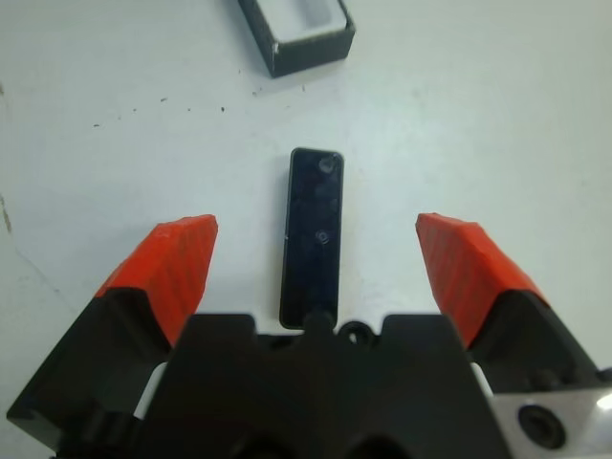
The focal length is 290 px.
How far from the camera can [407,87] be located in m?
0.172

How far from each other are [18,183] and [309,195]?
0.143 metres

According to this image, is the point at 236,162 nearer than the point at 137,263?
No

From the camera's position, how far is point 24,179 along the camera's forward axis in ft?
0.449

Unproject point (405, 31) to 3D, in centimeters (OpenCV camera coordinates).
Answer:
(5.7, -13.5, 17.7)

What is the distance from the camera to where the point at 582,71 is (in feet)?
0.632

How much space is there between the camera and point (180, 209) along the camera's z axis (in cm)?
14.5

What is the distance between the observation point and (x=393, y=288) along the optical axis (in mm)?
155

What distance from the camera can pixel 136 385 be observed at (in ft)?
0.246

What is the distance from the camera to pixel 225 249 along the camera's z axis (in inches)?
5.71

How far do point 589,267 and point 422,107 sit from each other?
5.62 inches

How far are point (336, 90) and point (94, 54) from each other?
0.132 m

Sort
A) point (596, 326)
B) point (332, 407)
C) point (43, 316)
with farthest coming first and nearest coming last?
point (596, 326), point (43, 316), point (332, 407)

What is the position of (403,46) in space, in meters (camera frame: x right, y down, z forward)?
(0.054, -0.124, 0.175)

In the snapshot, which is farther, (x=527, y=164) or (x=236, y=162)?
(x=527, y=164)

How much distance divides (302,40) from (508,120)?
135 mm

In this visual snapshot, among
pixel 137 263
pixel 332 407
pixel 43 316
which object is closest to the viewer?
pixel 332 407

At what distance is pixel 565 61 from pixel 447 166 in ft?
0.418

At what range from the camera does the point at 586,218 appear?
0.177m

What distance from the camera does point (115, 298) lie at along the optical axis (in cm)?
6.9

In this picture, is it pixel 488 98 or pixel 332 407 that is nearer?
pixel 332 407

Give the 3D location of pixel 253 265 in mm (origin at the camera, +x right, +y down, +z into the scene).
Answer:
(-31, 9, 146)

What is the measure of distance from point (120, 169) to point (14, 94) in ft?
0.232
